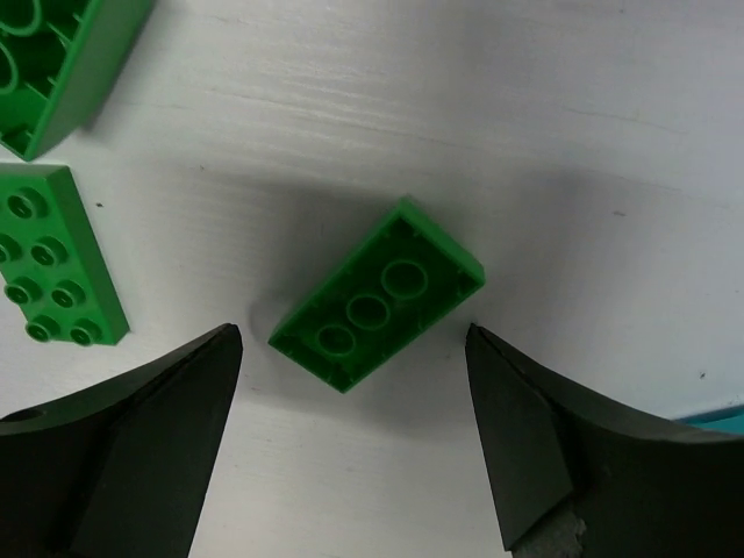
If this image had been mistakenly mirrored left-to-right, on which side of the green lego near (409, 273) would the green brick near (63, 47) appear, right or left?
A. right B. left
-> A.
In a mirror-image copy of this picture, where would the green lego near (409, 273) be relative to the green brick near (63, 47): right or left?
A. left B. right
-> A.
